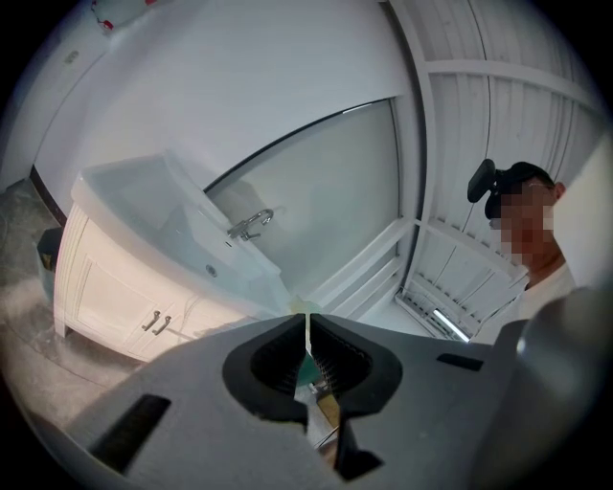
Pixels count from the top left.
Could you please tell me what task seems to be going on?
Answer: Someone seems to be using a gripper near a washroom sink, though the exact task isn't clear.
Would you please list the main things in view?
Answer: A white sink on a cabinet, a metal faucet, a mirror, a person wearing a cap and headgear, and a dark-jawed gripper are in view.
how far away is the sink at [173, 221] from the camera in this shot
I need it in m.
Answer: 0.450
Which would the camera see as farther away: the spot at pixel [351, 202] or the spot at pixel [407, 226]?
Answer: spot at pixel [407, 226]
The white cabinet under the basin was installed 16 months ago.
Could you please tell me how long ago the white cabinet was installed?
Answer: 16 months ago
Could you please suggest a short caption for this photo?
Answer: Gripper view of a white washroom
